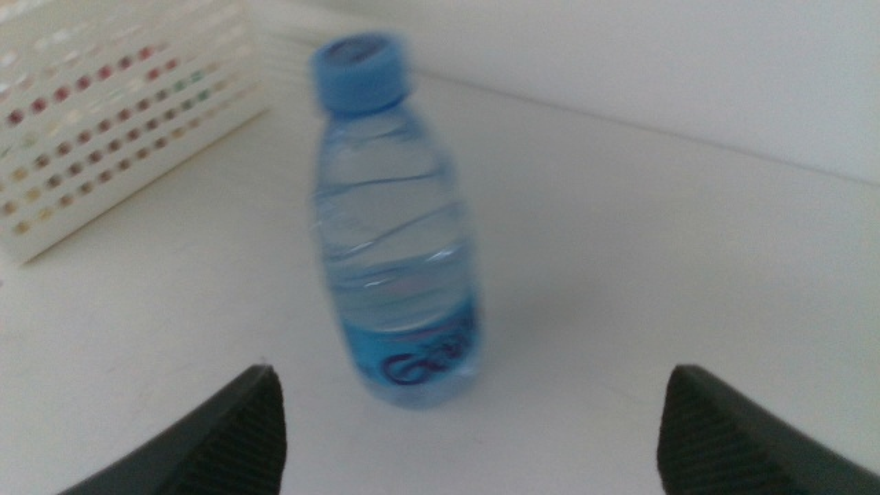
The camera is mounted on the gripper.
the bottle left or right of hand: left
gripper advance to level with the bottle (cm): 11
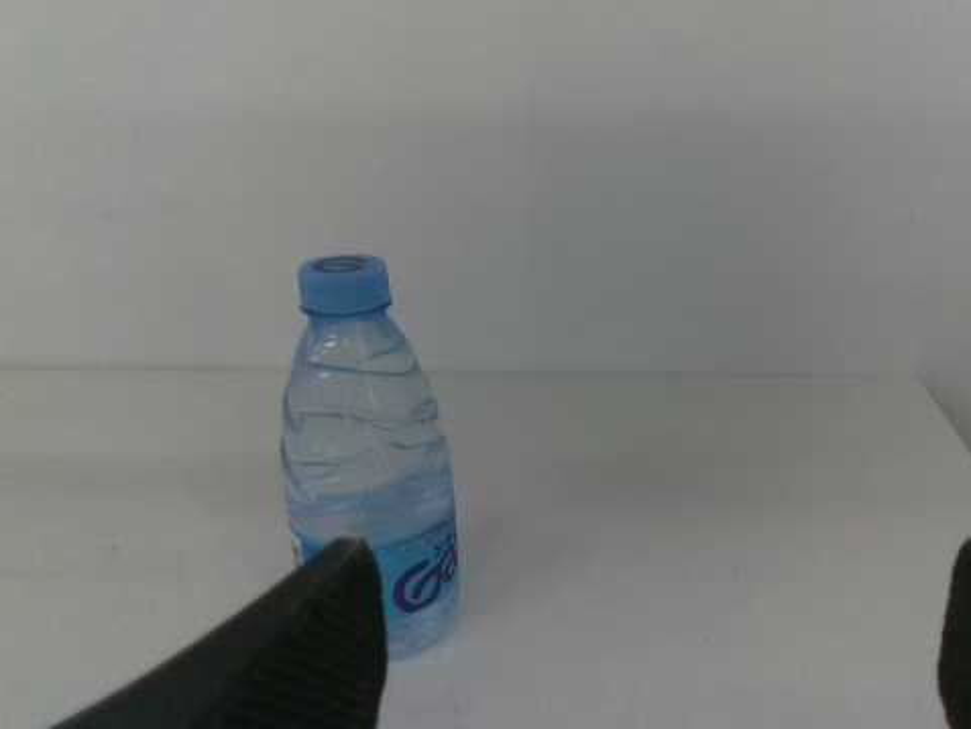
the bottle left or right of hand: left
gripper advance to level with the bottle (cm): 21
